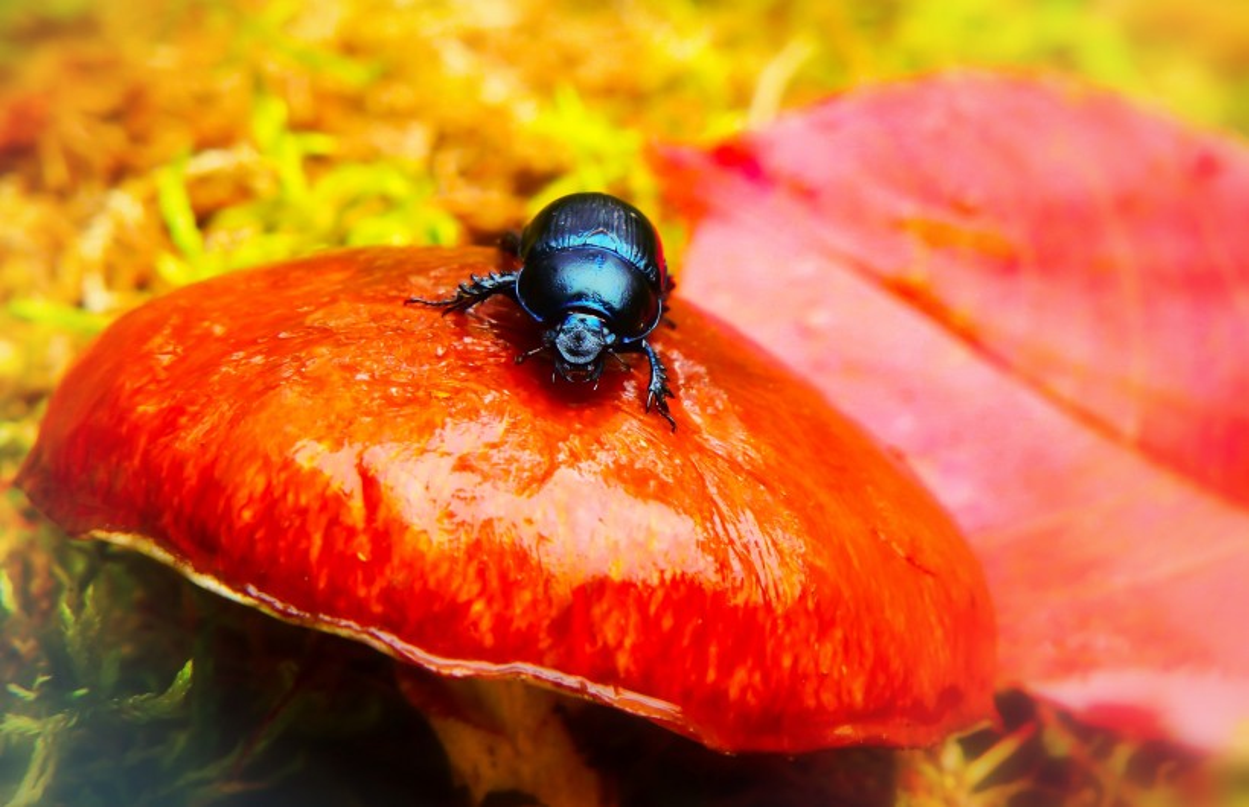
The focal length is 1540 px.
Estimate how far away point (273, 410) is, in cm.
9.3
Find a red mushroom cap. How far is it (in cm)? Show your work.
Pixel: (523, 501)
Opposite edges: (66, 379), (987, 631)
Apparent size = √((987 - 66)² + (631 - 379)²) = 955 px
True size ≈ 5.9 cm
Depth = focal length × true size / apparent size = 1540 × 5.9 / 955 = 9.5 cm
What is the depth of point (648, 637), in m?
0.092
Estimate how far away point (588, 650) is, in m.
0.091
